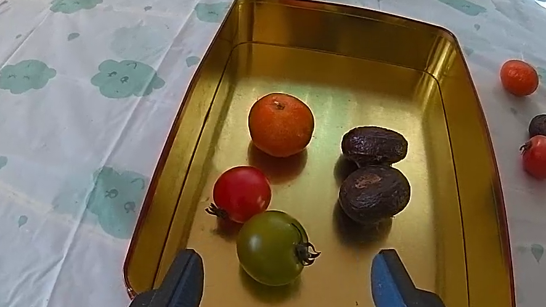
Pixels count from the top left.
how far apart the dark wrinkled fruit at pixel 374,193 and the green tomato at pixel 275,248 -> approx. 63 millimeters
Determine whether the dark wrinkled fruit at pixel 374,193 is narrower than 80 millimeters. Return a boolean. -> true
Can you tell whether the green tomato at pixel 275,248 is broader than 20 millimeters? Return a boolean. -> true
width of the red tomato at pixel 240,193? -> approx. 31 millimeters
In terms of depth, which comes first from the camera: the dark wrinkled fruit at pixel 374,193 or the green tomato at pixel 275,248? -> the green tomato
